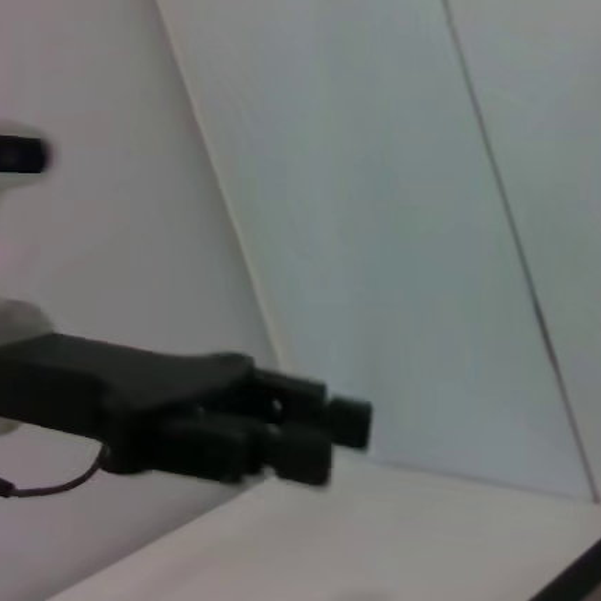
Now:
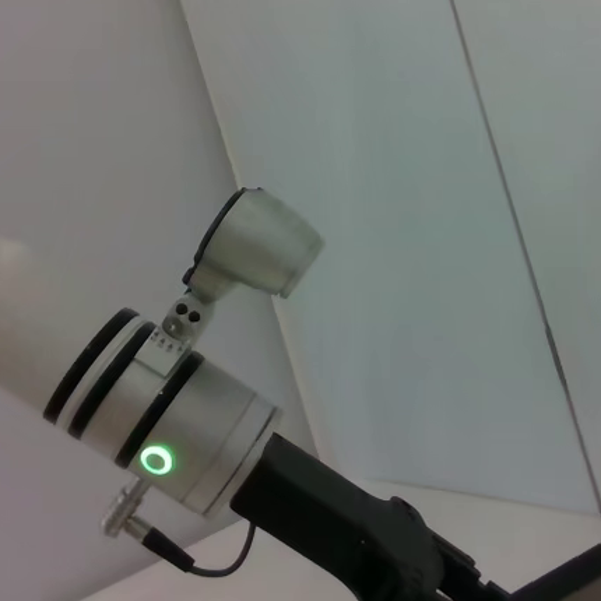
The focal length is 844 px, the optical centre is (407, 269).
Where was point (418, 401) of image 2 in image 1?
[400, 378]
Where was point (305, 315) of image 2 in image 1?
[280, 286]
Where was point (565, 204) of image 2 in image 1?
[553, 171]
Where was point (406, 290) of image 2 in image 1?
[384, 261]
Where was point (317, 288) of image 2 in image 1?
[292, 258]
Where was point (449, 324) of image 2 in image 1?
[430, 299]
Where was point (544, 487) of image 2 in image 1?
[533, 469]
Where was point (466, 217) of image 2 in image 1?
[446, 184]
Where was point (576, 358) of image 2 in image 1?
[566, 336]
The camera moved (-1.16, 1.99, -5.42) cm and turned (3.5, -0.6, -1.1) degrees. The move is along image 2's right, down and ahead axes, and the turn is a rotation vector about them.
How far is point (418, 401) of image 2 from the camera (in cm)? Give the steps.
Match in image 1: (400, 378)
Lens distortion: small
Corrected for the turn = (400, 378) rotated by (-3.5, 0.6, 1.1) degrees = (406, 431)
Parallax in y = 431 - 401 = 30 px
Pixels from centre = 431 - 269 = 162 px
Depth = (focal length · move down - pixels from centre · move ahead) / parallax = (844 · 1.99 - 162 · (-5.42)) / 30 = (1679.56 - (-878.04)) / 30 = 2557.6 / 30 = 85.3 cm
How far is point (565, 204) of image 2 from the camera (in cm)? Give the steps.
Match in image 1: (553, 171)
Lens distortion: small
Corrected for the turn = (553, 171) rotated by (-3.5, 0.6, 1.1) degrees = (563, 226)
Parallax in y = 226 - 204 = 22 px
Pixels from centre = 226 - 269 = -43 px
Depth = (focal length · move down - pixels from centre · move ahead) / parallax = (844 · 1.99 - (-43) · (-5.42)) / 22 = (1679.56 - 233.06) / 22 = 1446.5 / 22 = 65.8 cm
